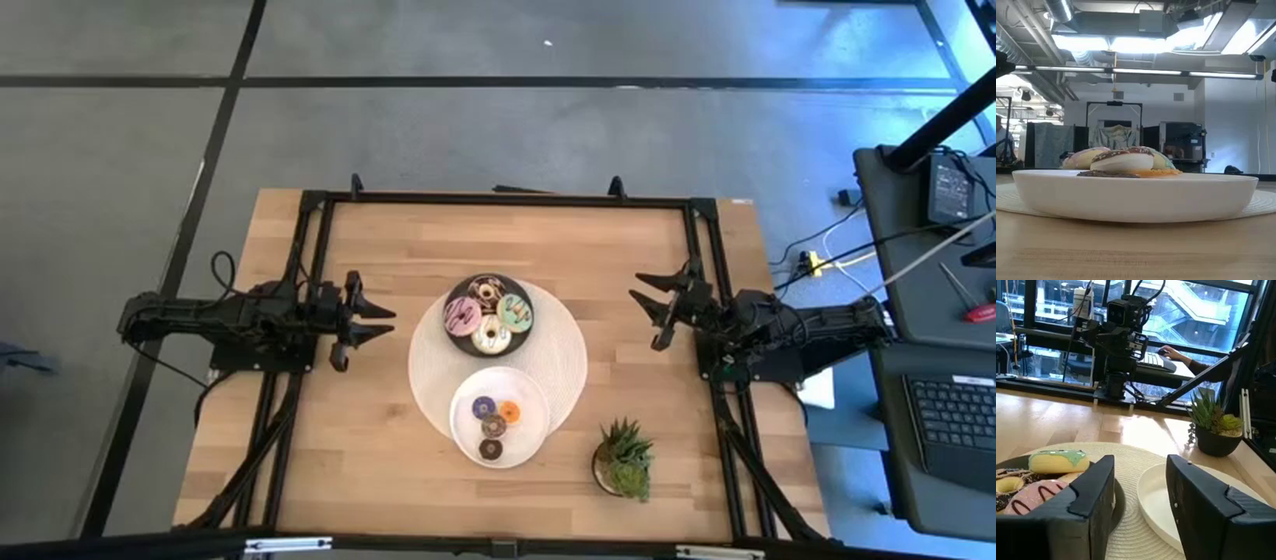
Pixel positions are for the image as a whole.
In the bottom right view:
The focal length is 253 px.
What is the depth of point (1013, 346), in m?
2.104
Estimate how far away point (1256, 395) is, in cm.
80.8
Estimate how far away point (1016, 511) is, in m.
0.252
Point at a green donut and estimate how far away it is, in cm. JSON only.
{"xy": [1059, 460], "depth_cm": 32.7}
